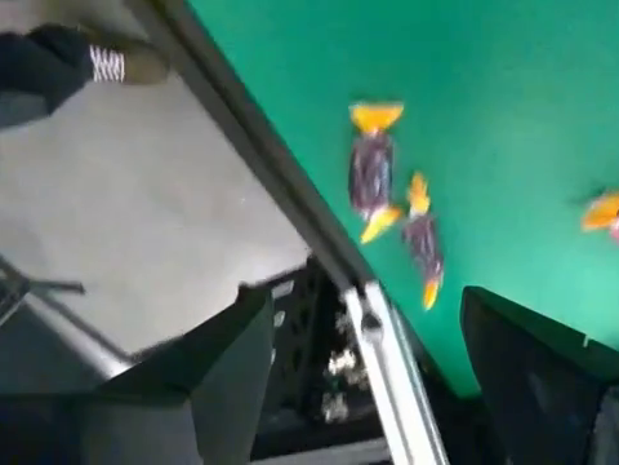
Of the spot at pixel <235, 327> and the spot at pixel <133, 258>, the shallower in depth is the spot at pixel <235, 327>.
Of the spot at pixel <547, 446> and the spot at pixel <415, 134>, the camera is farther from the spot at pixel <415, 134>.
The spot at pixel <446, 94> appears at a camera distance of 14cm.
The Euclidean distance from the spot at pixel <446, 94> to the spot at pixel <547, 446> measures 11cm.
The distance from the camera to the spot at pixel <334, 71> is 15cm.
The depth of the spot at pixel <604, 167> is 15cm.
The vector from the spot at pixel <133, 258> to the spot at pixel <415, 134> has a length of 100cm.
